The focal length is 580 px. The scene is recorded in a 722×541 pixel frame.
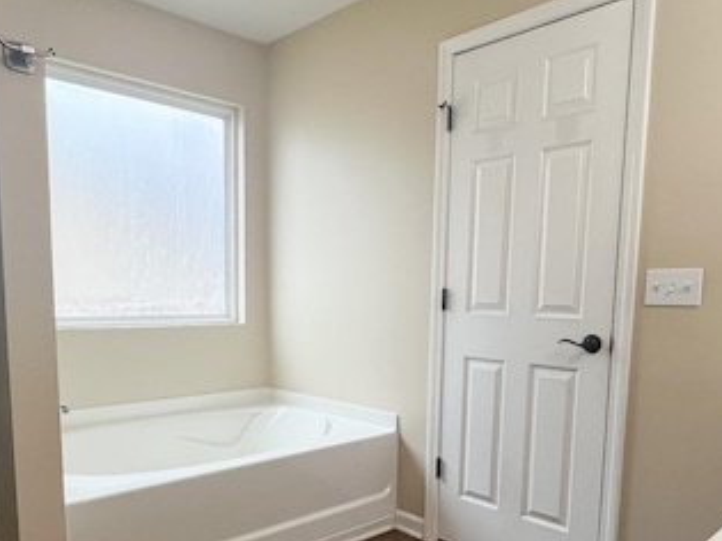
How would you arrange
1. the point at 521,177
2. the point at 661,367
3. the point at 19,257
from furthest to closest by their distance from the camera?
the point at 521,177
the point at 661,367
the point at 19,257

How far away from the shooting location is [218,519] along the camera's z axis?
1.96 metres

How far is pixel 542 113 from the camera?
7.03 ft

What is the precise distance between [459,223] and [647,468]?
1.12 meters

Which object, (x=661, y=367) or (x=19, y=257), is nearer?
(x=19, y=257)

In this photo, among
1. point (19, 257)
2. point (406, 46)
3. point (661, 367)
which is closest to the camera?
point (19, 257)

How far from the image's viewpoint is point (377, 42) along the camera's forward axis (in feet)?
8.98

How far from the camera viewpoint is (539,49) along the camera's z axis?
217 cm

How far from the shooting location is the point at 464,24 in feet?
7.90

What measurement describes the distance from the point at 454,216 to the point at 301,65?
128 centimetres

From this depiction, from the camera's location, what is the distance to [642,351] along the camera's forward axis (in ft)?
6.09

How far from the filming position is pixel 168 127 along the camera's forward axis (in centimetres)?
305

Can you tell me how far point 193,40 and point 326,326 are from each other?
1543mm

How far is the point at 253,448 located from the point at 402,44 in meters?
2.01

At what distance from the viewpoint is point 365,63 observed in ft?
9.13

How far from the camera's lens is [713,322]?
1724 mm

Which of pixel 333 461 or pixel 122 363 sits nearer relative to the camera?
pixel 333 461

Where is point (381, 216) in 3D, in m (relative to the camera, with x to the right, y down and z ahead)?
(0.09, -0.22, 2.68)

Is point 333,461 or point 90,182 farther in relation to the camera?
point 90,182

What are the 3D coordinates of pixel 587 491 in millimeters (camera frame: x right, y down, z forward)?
(788, 778, 1928)

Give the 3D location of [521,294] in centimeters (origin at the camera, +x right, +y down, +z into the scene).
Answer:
(59, 11, 215)

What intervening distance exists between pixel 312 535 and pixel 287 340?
1.18 metres

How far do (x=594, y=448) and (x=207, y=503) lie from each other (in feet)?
4.46
